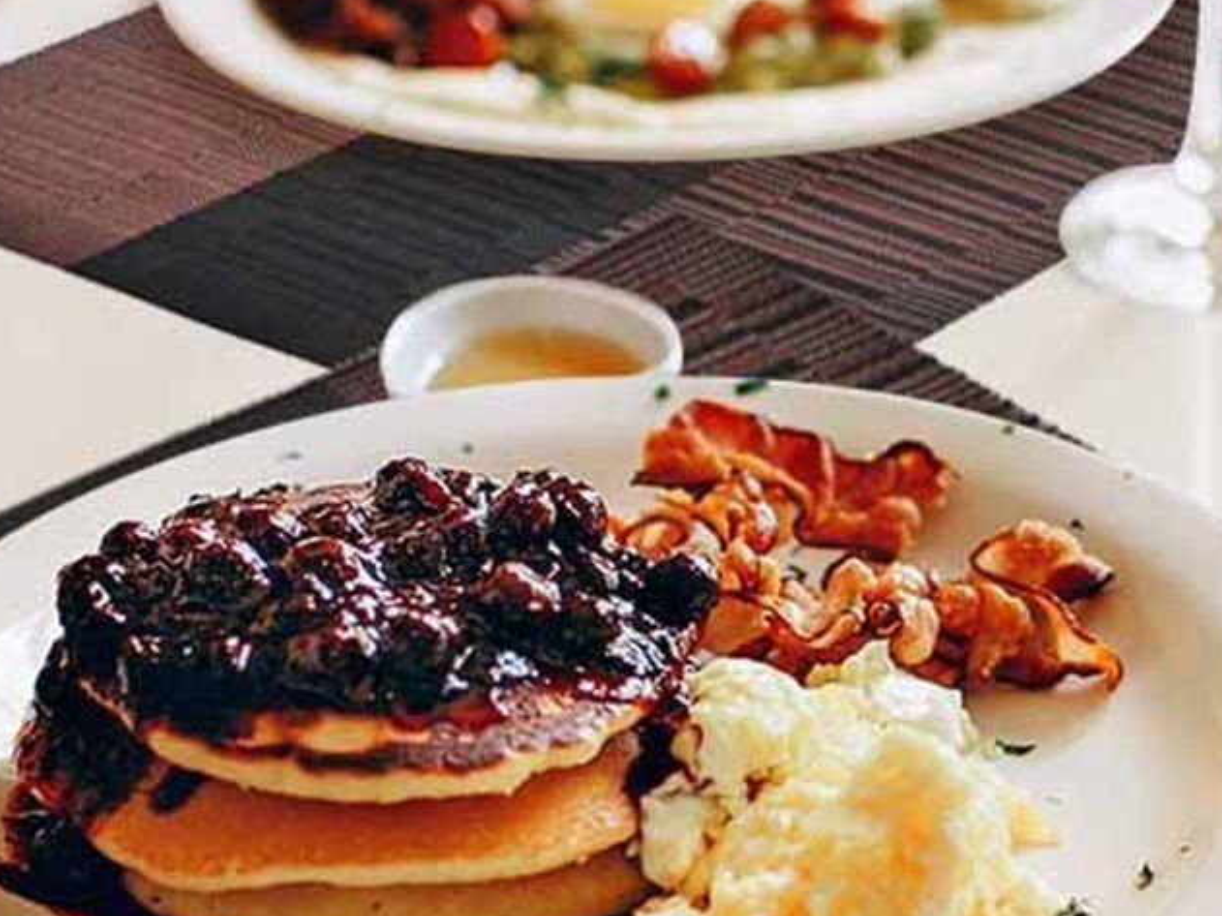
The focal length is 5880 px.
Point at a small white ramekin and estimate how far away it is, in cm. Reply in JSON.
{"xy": [521, 308], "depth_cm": 128.5}
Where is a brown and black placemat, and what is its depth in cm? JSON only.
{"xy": [856, 213], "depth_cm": 136.4}
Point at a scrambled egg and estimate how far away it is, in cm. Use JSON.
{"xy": [822, 872], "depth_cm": 104.6}
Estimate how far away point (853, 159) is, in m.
1.396
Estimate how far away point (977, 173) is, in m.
1.383
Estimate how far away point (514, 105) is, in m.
1.433
